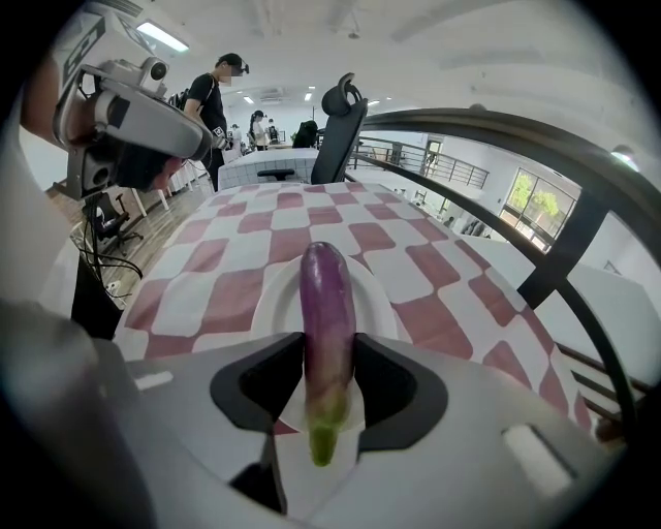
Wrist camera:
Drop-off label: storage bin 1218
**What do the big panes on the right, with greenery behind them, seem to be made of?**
They seem to be made of glass.

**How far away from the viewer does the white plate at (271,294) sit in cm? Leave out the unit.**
15.4

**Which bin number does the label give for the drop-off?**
Bin 1218.

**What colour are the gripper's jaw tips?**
They are black.

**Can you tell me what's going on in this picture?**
A gripper holds a purple eggplant above a white plate on a checkered tablecloth, in a bright indoor space with a few people in the background.

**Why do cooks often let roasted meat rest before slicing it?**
Resting helps the meat keep more of its juices when it is cut.

